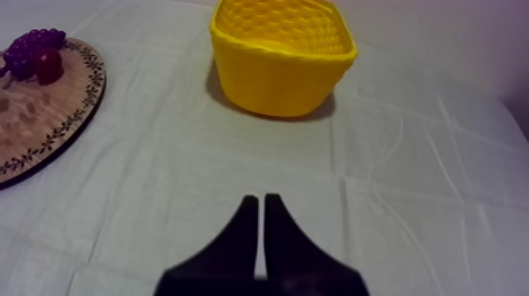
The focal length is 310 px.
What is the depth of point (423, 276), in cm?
28.5
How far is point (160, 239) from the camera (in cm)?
25.6
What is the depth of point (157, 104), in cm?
36.6
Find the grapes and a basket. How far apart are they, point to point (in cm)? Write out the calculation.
Grapes: pixel (32, 44), depth: about 32.5 cm
Basket: pixel (279, 70), depth: about 32.5 cm
Difference across the image: about 36.5 cm
Depth difference = 32.5 - 32.5 = 0.0 cm
Distance = sqrt(difference across the image^2 + depth difference^2) = sqrt(36.5^2 + 0.0^2) = 36.5 cm
